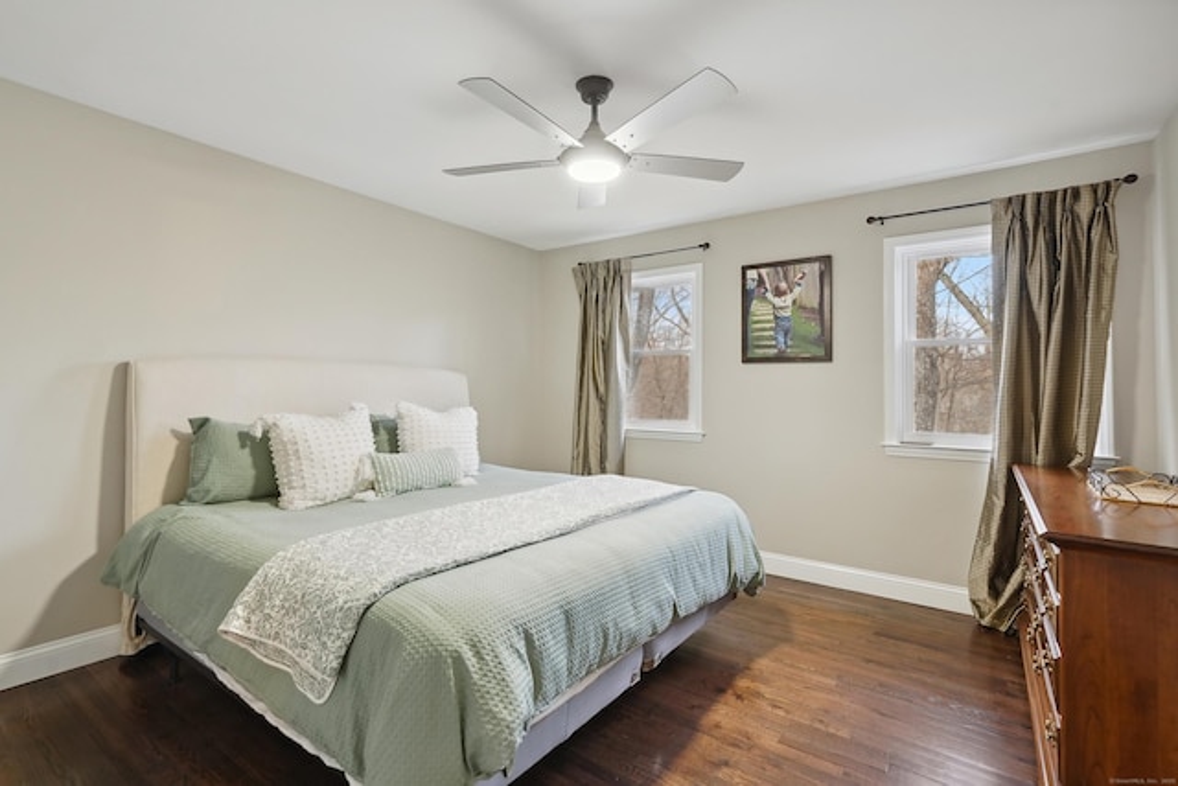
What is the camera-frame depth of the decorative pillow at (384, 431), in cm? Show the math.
Opposite edges: (384, 414), (384, 452)
True size across the line of sight ≈ 22.1 cm
Size in the image = 452 − 414 = 38 px
Focal length ≈ 560 px
Depth = focal length × true size / size in the image = 560 × 22.1 / 38 = 325.7 cm
